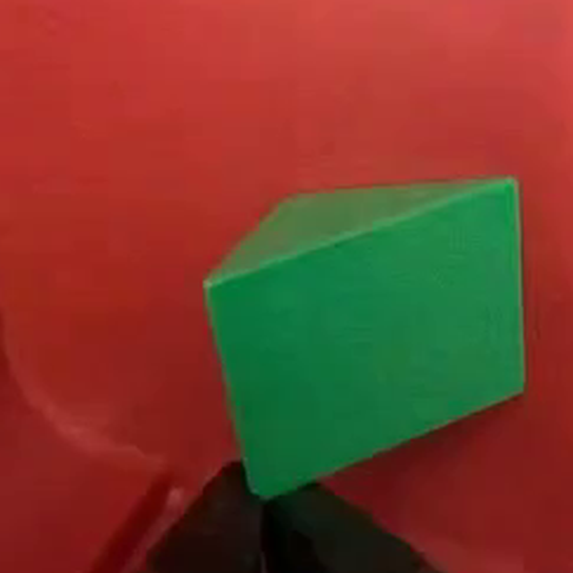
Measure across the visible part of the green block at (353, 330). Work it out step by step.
Real size ≈ 3.9 cm
Edges: (222, 361), (521, 292)
Size in the image = √((521 − 222)² + (361 − 292)²) = 307 px
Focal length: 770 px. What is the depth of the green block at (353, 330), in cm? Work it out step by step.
Depth = focal length × real size ÷ size in the image = 770 × 3.9 ÷ 307 = 9.8 cm
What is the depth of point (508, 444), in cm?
11.4
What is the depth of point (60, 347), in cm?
14.1
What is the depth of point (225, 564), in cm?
7.3
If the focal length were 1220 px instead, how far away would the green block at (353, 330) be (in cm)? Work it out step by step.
Depth = focal length × real size ÷ size in the image = 1220 × 3.9 ÷ 307 = 15.5 cm
